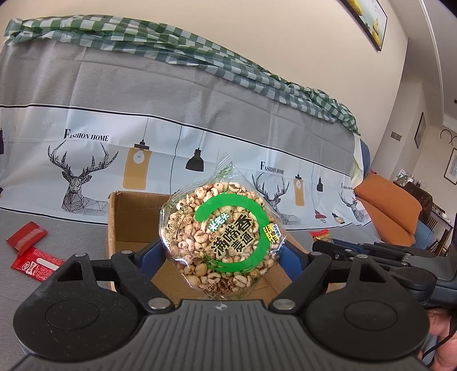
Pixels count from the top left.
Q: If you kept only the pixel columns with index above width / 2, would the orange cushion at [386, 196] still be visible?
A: Yes.
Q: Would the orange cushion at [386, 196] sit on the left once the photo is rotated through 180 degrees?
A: Yes.
